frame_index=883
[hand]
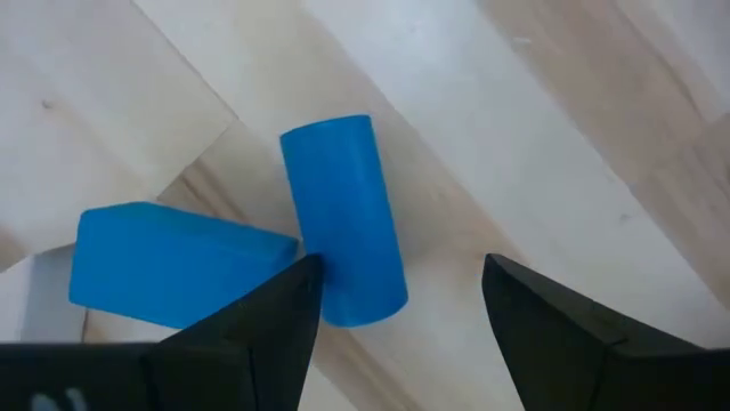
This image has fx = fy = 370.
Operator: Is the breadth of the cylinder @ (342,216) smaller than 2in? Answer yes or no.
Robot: Yes.
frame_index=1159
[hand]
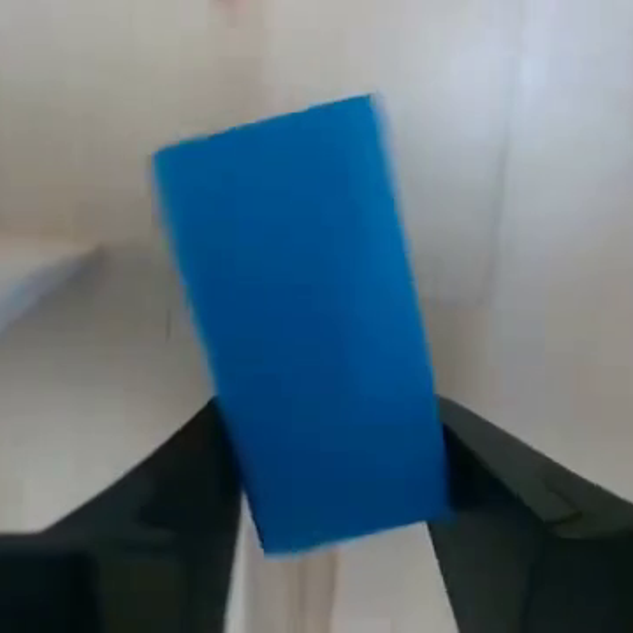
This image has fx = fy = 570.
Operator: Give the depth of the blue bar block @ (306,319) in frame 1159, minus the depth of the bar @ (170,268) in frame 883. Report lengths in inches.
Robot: -1.2
